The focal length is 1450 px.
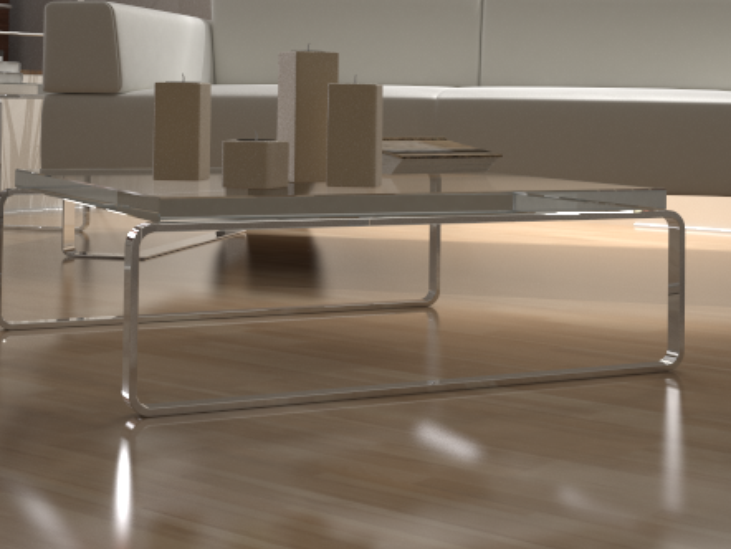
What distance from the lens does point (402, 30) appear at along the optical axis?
3.59m

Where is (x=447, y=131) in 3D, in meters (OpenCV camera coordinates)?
(0.17, -0.29, 2.97)

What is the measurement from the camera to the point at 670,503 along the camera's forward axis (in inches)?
53.9

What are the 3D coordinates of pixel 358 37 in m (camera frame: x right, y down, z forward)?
(-0.02, -0.60, 3.61)

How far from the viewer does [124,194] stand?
1.78 meters

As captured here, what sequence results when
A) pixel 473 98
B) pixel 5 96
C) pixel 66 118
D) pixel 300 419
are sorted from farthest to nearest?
pixel 5 96 > pixel 66 118 > pixel 473 98 > pixel 300 419

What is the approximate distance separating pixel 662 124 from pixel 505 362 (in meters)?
0.98

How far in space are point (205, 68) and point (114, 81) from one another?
1.82ft

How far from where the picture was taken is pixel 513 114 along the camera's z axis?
9.63 feet

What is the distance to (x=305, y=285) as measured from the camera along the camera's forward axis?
9.49 feet

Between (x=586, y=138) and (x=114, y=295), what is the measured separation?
0.98 meters

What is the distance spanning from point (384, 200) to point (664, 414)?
1.37 feet

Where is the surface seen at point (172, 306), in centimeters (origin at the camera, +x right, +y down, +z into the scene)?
(-34, 5, 257)

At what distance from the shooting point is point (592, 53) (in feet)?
11.4

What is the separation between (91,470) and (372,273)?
66.3 inches

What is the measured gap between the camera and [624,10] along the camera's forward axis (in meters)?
3.47

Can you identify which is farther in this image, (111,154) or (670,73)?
(670,73)

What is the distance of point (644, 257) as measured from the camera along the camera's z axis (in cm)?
352

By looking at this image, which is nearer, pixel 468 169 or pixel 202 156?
pixel 202 156

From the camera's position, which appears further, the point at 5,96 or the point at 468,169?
the point at 5,96

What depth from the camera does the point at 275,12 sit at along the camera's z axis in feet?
12.0

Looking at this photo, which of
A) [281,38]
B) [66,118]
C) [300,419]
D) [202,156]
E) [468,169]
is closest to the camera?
[300,419]

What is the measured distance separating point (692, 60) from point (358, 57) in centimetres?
82
